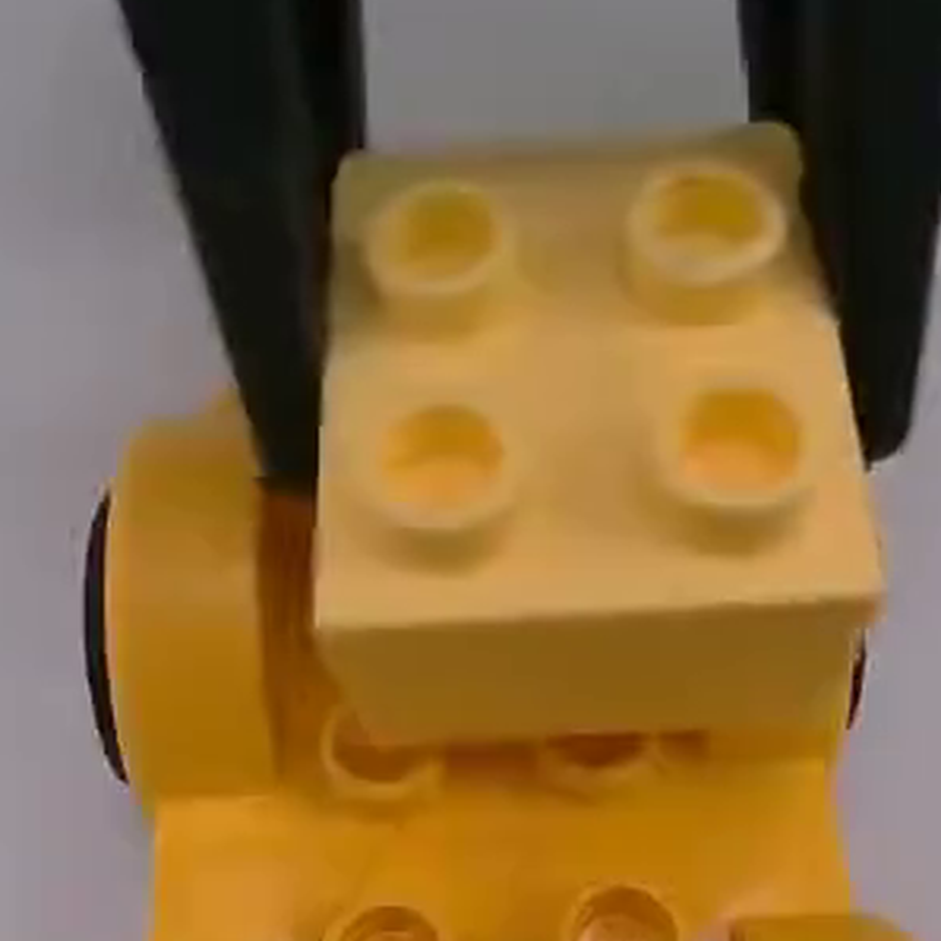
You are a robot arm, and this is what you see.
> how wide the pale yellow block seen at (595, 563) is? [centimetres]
3.2
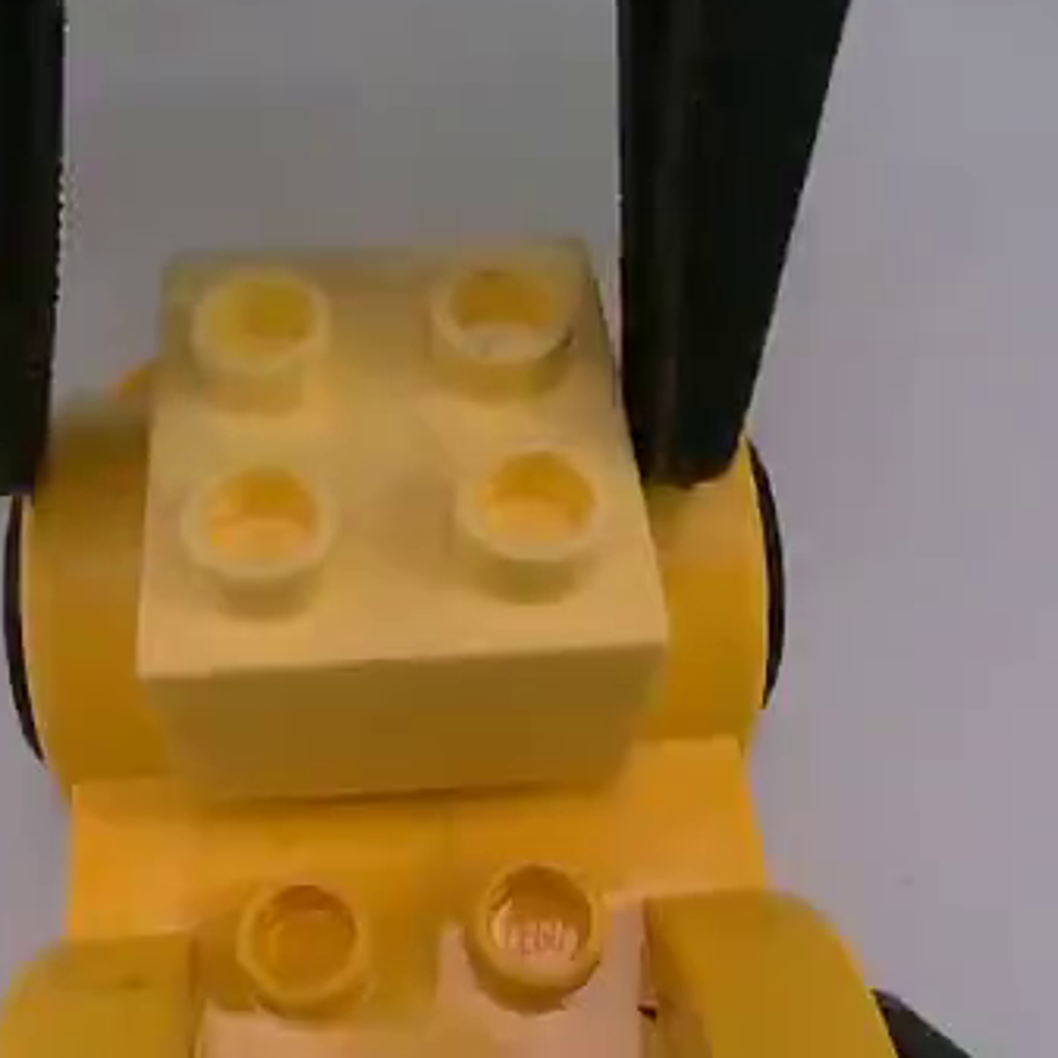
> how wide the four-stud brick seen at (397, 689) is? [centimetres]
3.2
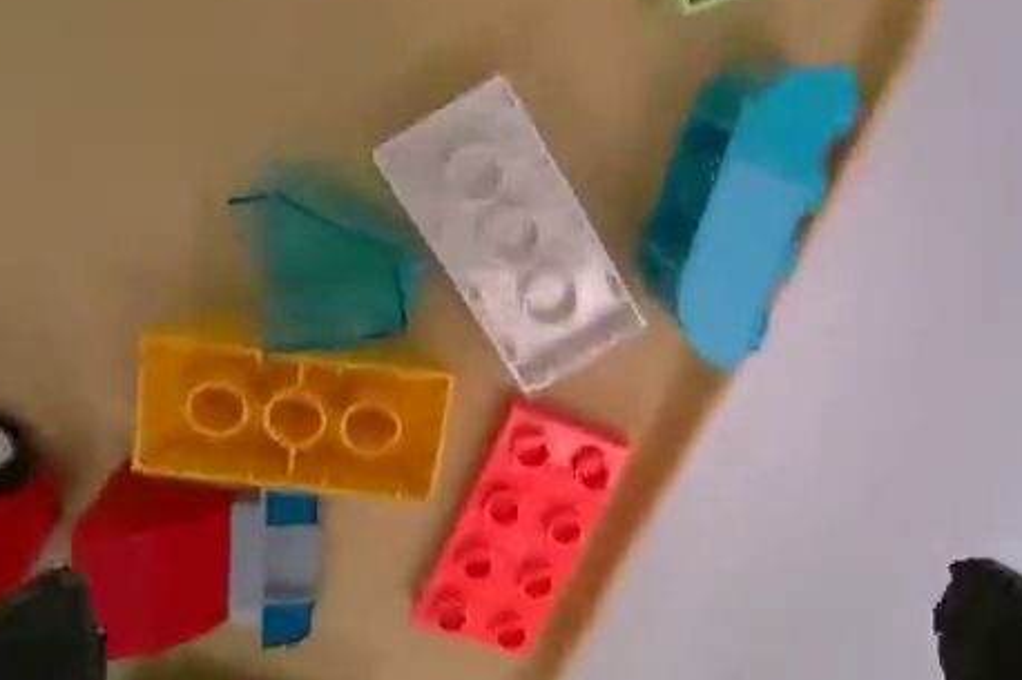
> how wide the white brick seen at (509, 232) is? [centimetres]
3.2
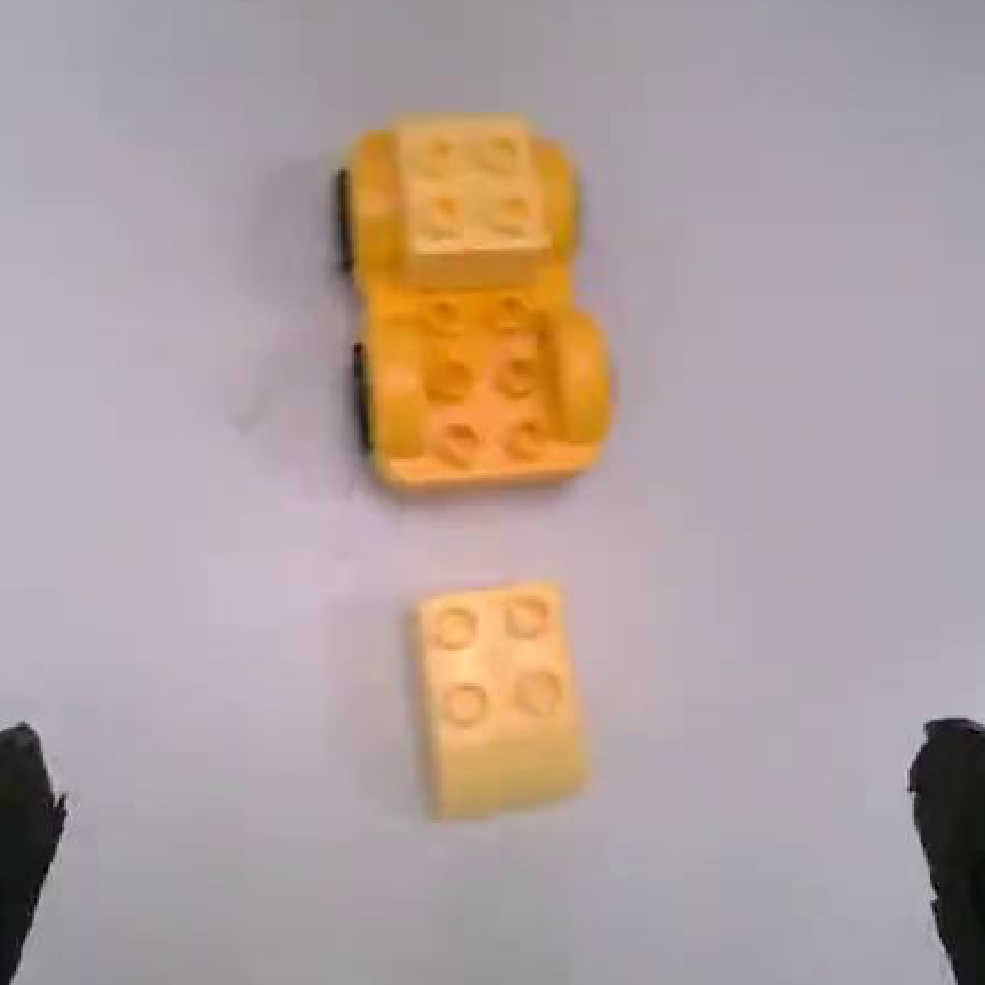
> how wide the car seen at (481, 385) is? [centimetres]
5.3
